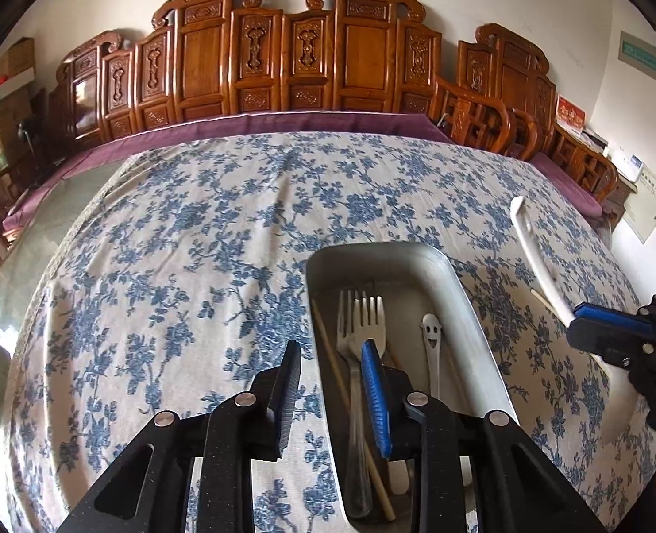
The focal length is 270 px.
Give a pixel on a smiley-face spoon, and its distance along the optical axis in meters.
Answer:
(432, 333), 0.222 meters

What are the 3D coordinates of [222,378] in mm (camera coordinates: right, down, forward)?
(-84, 87, 190)

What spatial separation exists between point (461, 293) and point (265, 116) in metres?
1.009

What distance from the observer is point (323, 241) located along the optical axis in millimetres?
298

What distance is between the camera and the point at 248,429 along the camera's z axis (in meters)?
0.068

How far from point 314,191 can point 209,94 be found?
0.987m

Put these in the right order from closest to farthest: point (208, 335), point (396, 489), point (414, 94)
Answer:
point (396, 489) → point (208, 335) → point (414, 94)

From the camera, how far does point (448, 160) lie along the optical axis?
1.609 feet

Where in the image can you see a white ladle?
[536, 262]

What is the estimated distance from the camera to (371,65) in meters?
0.922

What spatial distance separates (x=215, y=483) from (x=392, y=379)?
6.9cm

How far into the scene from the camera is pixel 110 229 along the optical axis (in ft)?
1.003

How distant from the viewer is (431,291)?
9.59 inches

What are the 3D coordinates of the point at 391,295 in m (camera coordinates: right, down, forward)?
(0.059, 0.027, 0.251)

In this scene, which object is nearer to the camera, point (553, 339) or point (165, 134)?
point (553, 339)

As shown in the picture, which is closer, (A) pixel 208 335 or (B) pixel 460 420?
(B) pixel 460 420

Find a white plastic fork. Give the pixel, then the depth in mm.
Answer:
[368,320], 208 mm

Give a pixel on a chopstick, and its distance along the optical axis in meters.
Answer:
(328, 346), 0.211 meters

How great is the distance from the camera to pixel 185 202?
34.4cm

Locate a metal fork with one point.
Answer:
(348, 329)

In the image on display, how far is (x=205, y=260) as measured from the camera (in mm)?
273

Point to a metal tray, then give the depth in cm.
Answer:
(455, 308), 20.5 cm

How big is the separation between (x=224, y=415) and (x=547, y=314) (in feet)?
1.130
